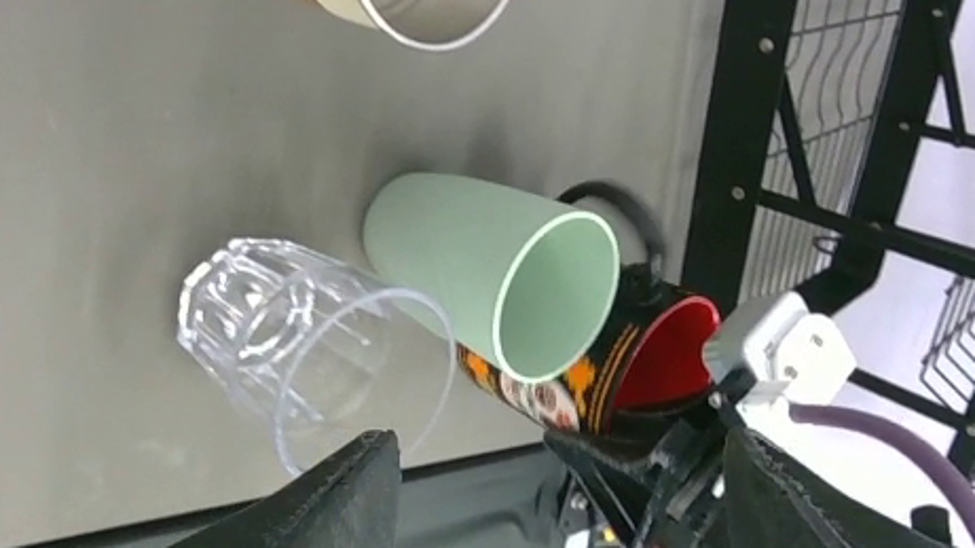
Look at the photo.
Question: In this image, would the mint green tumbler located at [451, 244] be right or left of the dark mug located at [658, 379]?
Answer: left

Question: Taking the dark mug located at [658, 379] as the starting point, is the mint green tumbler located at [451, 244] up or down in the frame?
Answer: up

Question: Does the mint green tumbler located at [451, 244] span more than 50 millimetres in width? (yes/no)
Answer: Yes.

